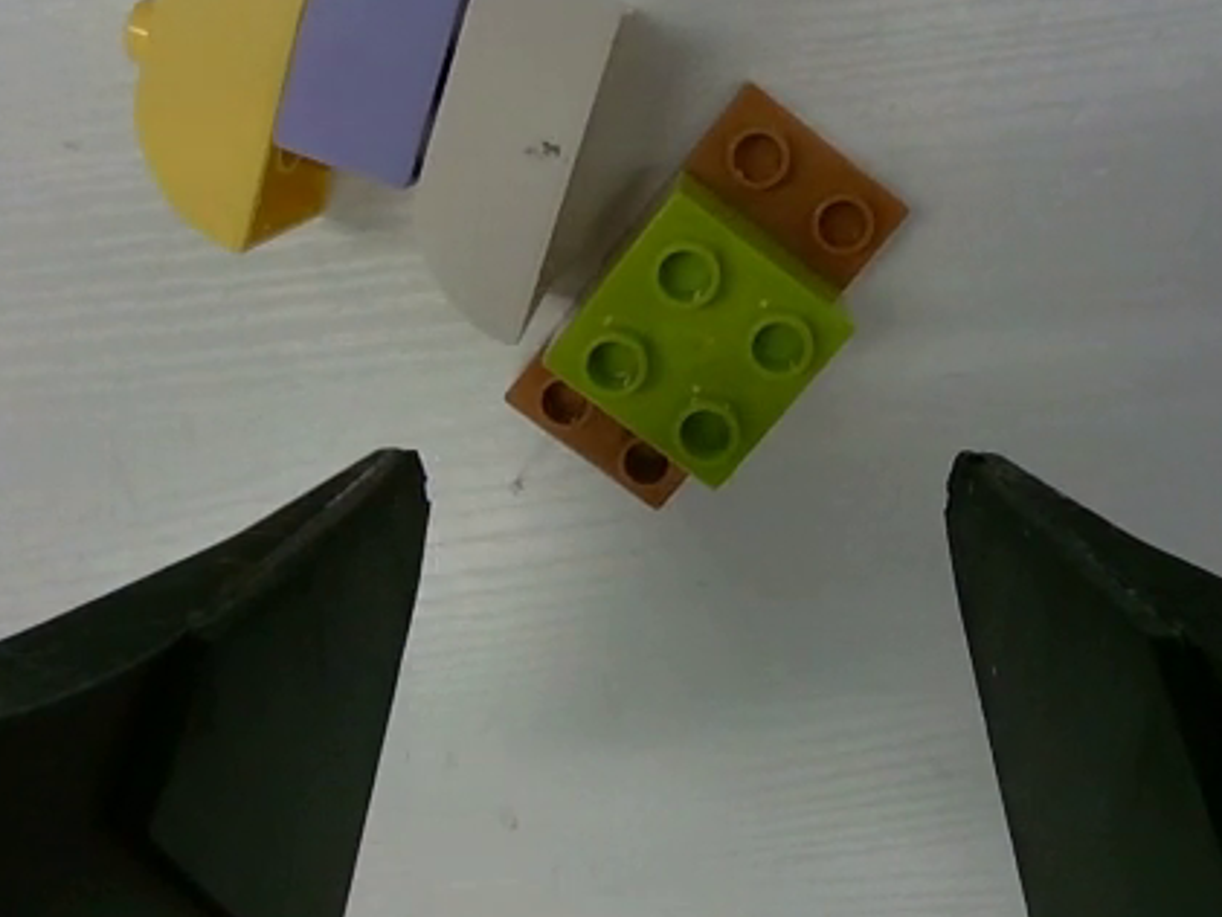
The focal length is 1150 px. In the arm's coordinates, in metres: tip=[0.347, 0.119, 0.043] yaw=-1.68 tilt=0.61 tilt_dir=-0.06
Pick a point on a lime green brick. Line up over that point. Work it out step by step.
Lime green brick: at (706, 329)
Where the gripper would land: (685, 446)
Error right in the picture: about 0.003 m
Error up in the picture: about 0.017 m
Picture right, in the arm's axes = (cos(yaw), sin(yaw)) = (cos(-1.68), sin(-1.68)) = (-0.109, -0.994)
Picture up, in the arm's axes = (-sin(yaw), cos(yaw)) = (0.994, -0.109)
Move = error right * picture right + error up * picture up = 0.003 * (-0.109, -0.994) + 0.017 * (0.994, -0.109) = (0.017, -0.005) m
New position = tip + move = (0.347, 0.119) + (0.017, -0.005) = (0.364, 0.114) m
Distance to move = sqrt(0.017^2 + (-0.005)^2) = 0.018 m
Already lined up (within 0.02 m)? 0.018 < 0.02, so yes
